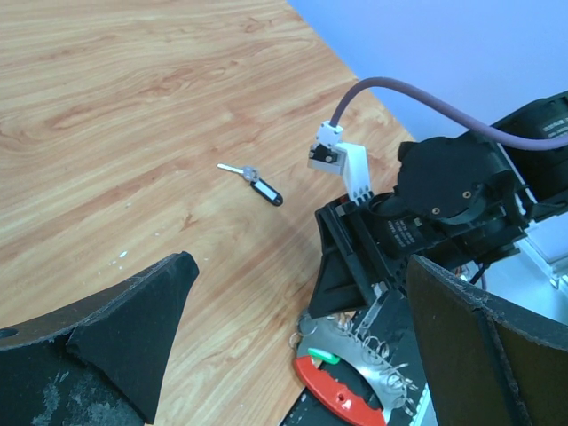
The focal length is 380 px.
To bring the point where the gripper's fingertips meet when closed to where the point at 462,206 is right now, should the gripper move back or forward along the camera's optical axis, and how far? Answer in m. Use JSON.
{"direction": "forward", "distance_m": 0.089}

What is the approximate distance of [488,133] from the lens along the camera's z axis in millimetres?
239

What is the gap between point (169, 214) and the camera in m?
0.40

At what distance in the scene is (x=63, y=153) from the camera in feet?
1.23

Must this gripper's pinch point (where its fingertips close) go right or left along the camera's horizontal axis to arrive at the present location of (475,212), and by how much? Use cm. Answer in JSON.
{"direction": "right", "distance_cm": 12.4}

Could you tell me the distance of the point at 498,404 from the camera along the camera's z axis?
3.10 inches

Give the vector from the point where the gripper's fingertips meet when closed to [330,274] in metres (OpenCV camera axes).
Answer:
(0.041, 0.041, 0.219)

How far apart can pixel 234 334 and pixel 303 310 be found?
0.279 ft

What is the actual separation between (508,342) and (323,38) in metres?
0.85

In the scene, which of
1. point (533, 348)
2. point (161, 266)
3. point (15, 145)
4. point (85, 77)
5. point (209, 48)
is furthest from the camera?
point (209, 48)

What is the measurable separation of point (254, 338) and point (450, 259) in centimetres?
28.3

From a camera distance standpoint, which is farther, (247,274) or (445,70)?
(445,70)

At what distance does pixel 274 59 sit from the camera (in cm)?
63.8

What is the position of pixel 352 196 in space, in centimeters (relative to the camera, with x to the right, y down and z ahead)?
(6.3, -1.5, 34.9)

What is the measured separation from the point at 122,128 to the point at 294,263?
24.1 cm

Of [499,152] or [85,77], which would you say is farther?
[85,77]

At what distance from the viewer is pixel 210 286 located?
38.1 cm

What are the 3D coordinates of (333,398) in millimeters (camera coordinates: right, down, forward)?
(48, 181, 370)

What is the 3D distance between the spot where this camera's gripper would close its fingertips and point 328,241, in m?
0.21

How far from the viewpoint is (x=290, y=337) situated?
1.295 feet

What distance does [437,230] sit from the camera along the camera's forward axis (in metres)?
0.32

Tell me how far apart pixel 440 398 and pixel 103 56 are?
0.50 meters

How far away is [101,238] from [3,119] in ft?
0.48

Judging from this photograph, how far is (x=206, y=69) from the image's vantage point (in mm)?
539

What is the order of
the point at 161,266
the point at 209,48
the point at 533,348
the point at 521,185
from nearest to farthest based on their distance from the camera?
the point at 533,348
the point at 161,266
the point at 521,185
the point at 209,48

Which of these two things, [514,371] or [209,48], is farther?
[209,48]

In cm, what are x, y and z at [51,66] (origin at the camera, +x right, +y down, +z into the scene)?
(-24.9, -15.7, 41.9)
